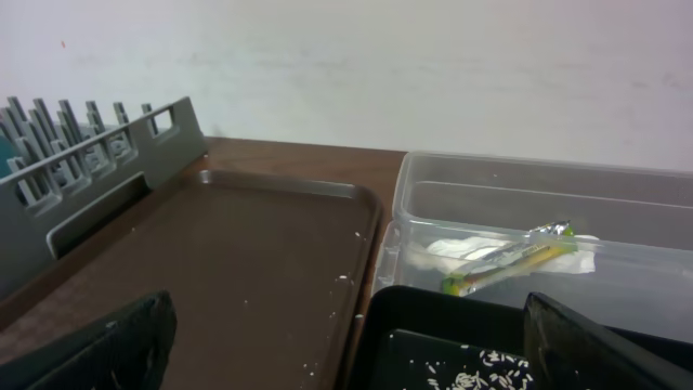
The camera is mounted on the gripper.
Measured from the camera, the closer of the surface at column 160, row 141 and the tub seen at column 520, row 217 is the tub seen at column 520, row 217.
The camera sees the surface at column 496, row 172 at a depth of 350 mm.
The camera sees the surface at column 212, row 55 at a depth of 606 mm.
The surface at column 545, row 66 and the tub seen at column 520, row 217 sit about 272 mm from each other.
